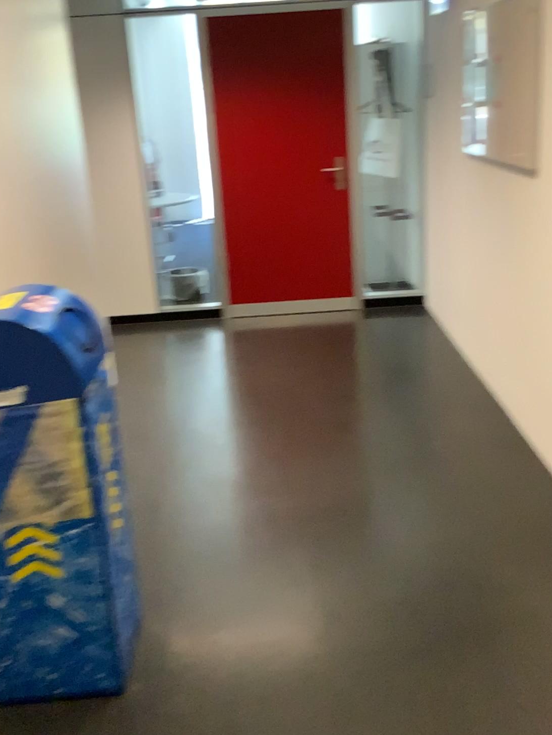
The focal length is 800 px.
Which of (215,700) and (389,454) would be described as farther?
(389,454)

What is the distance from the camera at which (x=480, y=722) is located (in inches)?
81.7

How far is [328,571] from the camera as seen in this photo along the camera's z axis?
9.01 feet

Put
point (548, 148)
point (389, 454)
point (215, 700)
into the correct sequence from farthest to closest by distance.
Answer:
point (389, 454)
point (548, 148)
point (215, 700)

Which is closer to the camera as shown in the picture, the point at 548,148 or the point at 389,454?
the point at 548,148

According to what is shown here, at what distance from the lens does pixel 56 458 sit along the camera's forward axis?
6.76 feet

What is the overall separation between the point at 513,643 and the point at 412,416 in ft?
5.55

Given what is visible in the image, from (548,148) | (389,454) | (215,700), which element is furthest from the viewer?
(389,454)

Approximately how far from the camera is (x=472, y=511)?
306 centimetres

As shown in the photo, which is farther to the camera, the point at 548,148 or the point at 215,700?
the point at 548,148

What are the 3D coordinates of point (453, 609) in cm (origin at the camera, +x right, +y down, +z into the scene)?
(55, 75, 251)

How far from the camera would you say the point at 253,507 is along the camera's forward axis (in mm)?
3203

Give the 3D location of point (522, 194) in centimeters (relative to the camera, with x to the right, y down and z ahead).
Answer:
(105, -74, 337)

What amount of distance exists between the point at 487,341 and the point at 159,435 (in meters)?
1.67

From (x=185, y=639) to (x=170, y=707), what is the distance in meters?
0.27

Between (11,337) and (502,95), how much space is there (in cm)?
218

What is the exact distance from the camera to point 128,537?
2720 millimetres

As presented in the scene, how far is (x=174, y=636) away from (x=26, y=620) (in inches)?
19.3

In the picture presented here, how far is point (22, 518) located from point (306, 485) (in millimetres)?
1494

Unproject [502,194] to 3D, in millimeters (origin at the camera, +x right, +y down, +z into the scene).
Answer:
(1027, -785, 3557)

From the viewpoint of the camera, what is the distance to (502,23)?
10.1 ft

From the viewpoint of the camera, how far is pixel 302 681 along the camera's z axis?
2265mm

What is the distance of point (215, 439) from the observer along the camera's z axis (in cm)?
386
